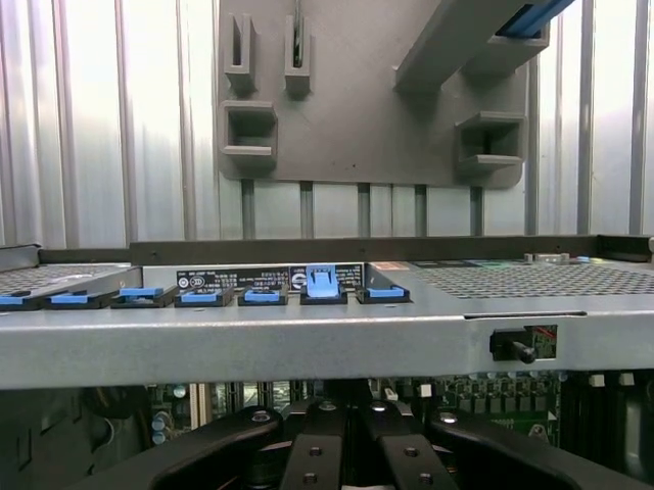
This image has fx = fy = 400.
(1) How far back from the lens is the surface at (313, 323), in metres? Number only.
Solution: 0.109
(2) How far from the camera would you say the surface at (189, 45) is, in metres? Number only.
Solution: 0.263
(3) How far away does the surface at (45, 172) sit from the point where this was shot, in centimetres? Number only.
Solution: 26.2
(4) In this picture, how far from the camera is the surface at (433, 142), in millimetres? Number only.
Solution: 273
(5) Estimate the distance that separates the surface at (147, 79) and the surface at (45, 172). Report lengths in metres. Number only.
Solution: 0.091
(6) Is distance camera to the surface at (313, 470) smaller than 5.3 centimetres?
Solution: No.
